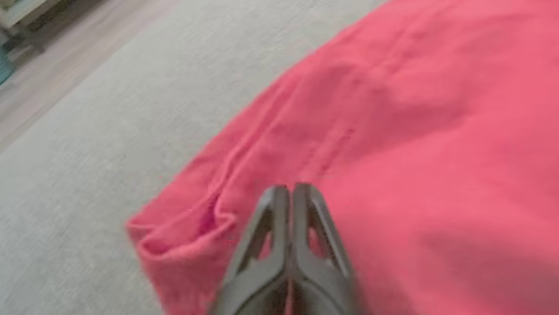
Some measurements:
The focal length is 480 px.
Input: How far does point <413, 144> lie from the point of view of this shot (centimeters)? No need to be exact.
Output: Roughly 11 centimeters from the viewpoint.
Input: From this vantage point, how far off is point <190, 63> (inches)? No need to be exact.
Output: Approximately 13 inches.
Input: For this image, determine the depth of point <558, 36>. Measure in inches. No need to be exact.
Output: Roughly 4 inches.
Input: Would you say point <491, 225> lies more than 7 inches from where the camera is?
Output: no
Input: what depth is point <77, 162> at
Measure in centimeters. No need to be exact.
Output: Roughly 32 centimeters.
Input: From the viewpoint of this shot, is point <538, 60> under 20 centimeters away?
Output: yes
